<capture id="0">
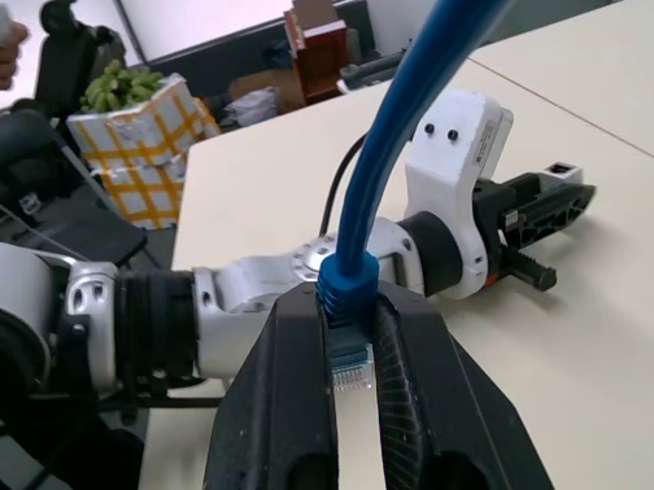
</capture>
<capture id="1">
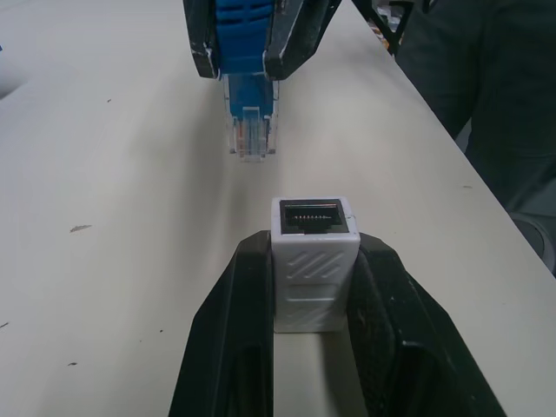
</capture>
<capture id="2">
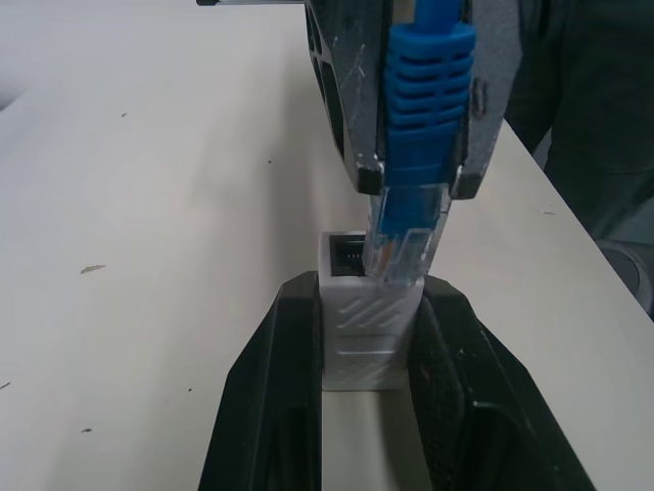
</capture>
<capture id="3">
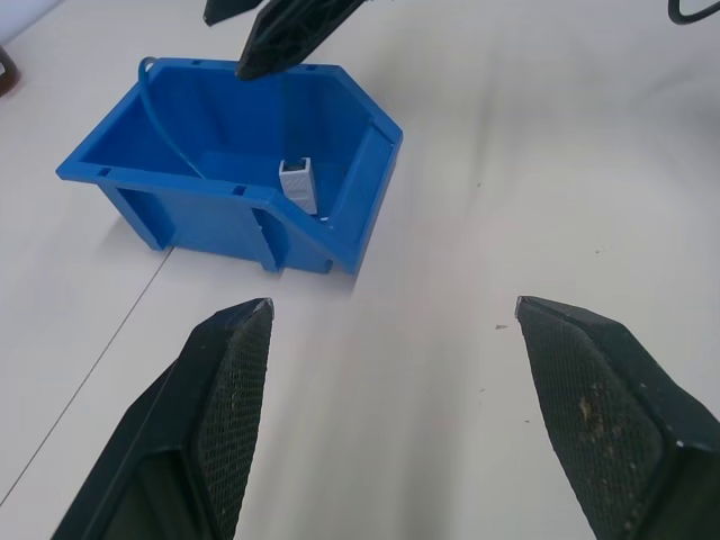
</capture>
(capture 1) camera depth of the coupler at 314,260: 8 centimeters.
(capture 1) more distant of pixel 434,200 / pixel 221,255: Pixel 434,200.
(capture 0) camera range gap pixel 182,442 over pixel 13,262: 6 centimeters.
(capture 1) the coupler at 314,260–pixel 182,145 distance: 11 centimeters.
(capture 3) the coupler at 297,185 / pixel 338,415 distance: 16 centimeters.
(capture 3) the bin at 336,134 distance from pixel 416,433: 21 centimeters.
